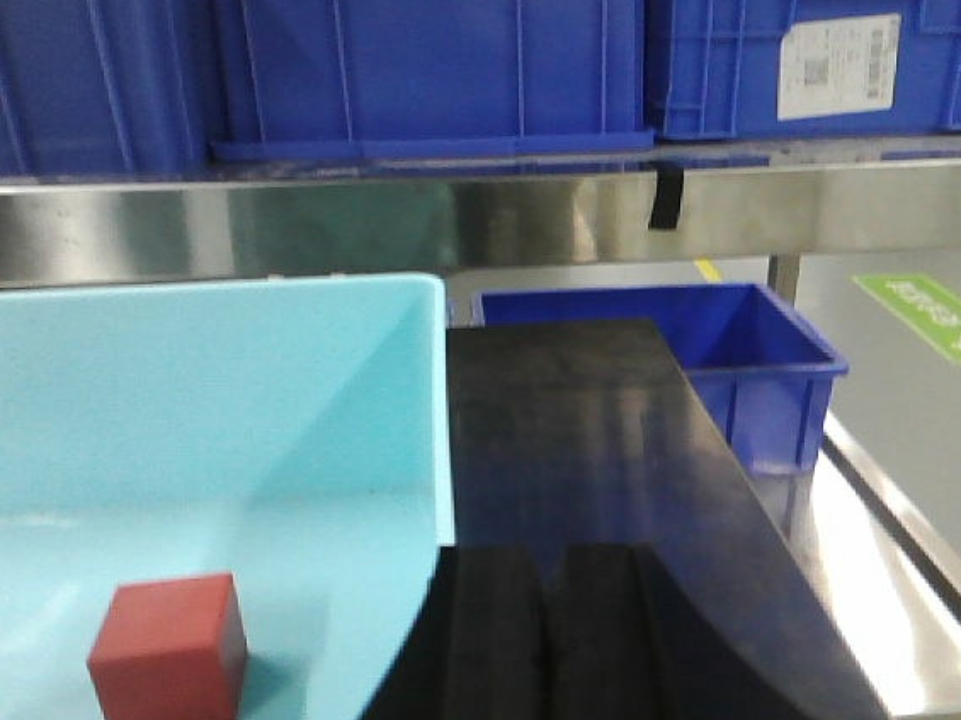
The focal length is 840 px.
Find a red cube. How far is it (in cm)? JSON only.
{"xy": [170, 654], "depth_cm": 24.8}
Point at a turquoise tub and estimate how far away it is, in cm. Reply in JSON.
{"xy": [204, 385], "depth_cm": 35.4}
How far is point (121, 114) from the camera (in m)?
0.555
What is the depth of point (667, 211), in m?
0.533
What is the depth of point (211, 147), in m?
0.665
